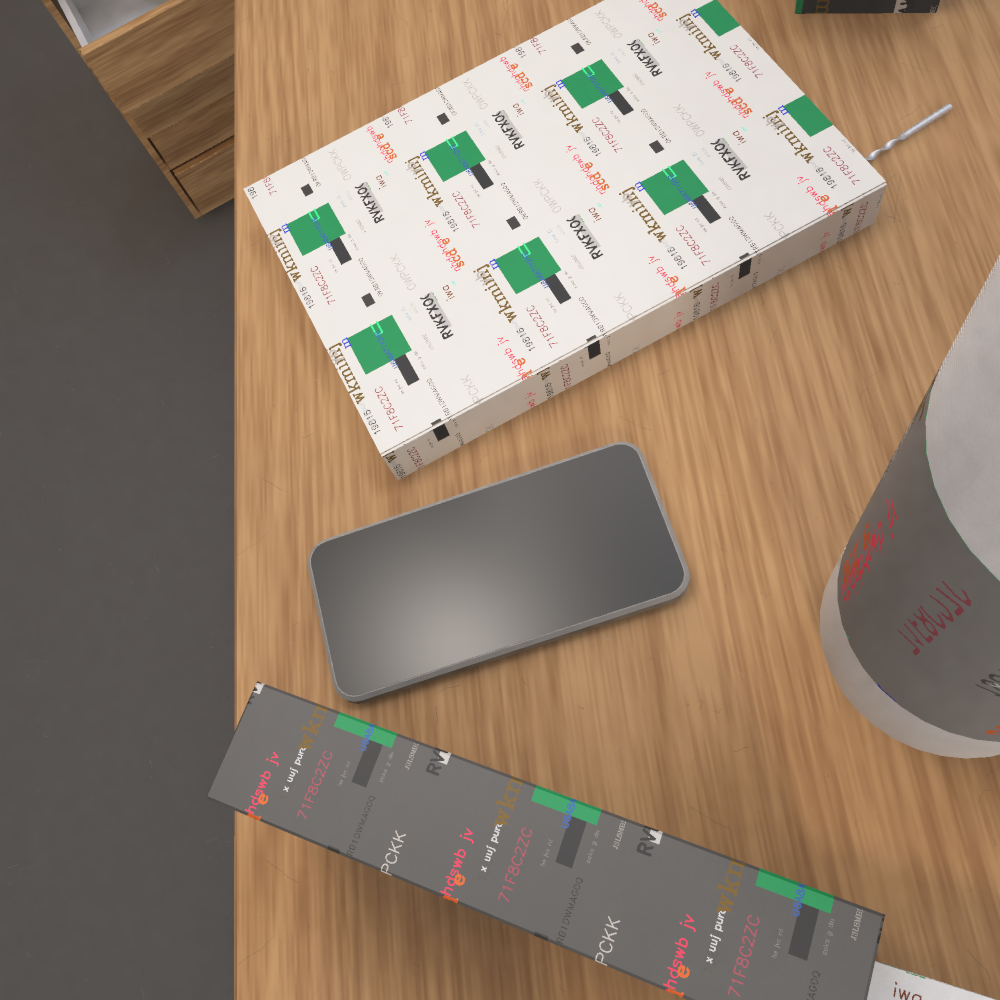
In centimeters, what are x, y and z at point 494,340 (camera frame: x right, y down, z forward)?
(-0.2, -6.5, 38.4)

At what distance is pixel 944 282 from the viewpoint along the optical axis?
389 mm

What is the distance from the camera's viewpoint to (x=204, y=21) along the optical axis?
1.084m

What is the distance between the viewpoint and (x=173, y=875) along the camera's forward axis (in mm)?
1095

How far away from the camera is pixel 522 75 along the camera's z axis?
1.428 feet

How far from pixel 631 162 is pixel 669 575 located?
7.14 inches

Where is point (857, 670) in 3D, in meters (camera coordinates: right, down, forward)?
(0.116, 0.055, 0.307)

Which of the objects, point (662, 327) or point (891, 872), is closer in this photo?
point (891, 872)

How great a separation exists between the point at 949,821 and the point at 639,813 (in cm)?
10.2

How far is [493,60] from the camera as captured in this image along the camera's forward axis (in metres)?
0.442

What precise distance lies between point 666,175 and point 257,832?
0.310 meters

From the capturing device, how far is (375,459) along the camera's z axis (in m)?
0.401

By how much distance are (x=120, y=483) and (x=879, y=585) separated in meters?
1.225

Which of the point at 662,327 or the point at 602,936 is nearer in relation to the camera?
the point at 602,936

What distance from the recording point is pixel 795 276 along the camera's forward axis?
402mm

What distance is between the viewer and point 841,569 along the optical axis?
1.004 feet

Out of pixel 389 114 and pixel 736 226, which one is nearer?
pixel 736 226

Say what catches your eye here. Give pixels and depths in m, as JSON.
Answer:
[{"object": "box", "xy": [543, 859], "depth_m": 0.249}]
